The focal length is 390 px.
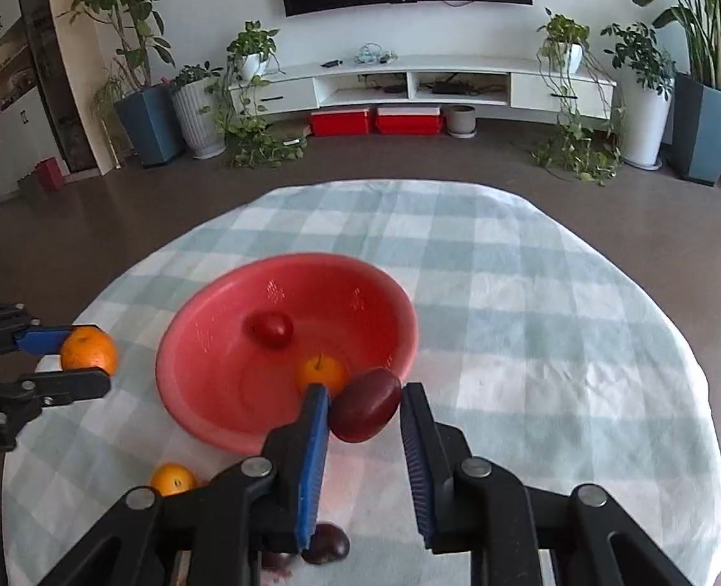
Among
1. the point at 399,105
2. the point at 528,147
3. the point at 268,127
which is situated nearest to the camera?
the point at 528,147

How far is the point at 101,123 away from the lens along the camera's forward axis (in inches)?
90.32

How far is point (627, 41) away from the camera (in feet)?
4.097

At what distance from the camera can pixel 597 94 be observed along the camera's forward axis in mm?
1413

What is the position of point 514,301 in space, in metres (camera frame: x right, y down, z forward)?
(0.146, 0.008, 0.349)

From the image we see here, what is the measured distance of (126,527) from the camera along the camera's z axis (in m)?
0.055

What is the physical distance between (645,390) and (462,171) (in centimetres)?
152.0

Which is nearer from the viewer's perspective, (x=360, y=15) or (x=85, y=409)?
(x=85, y=409)

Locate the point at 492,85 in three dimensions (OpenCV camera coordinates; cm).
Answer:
(71.1, -112.4, 179.6)

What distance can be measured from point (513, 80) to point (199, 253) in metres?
1.681

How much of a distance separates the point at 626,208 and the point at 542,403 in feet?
4.904

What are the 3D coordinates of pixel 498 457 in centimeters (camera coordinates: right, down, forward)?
(9.5, 11.3, 23.8)

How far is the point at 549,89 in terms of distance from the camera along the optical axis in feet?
4.855

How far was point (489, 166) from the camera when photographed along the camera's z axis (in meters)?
1.640

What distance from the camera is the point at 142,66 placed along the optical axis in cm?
191.6

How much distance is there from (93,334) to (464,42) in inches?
86.70

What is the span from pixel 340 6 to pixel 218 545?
2292 mm

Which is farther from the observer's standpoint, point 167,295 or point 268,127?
point 268,127

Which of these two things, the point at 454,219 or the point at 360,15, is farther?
the point at 360,15

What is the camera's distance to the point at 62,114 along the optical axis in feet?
7.236

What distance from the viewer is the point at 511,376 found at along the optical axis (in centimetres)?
28.7

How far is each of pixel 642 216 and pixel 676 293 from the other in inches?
18.03

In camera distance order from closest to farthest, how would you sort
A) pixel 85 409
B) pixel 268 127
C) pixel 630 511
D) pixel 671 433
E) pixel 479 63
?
pixel 630 511
pixel 671 433
pixel 85 409
pixel 479 63
pixel 268 127
